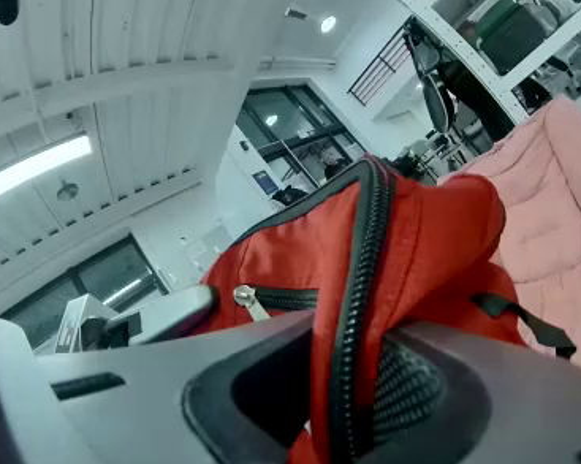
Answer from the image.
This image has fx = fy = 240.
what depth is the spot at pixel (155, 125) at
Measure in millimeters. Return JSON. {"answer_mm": 2269}
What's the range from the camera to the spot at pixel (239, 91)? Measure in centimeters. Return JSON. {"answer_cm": 228.3}
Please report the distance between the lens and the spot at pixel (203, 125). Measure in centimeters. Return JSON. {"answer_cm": 274.9}
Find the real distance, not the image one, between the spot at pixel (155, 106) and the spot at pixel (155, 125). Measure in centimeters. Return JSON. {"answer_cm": 26.0}
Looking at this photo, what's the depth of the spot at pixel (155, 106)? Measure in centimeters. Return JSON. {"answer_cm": 204.9}
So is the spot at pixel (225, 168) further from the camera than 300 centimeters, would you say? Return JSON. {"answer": true}
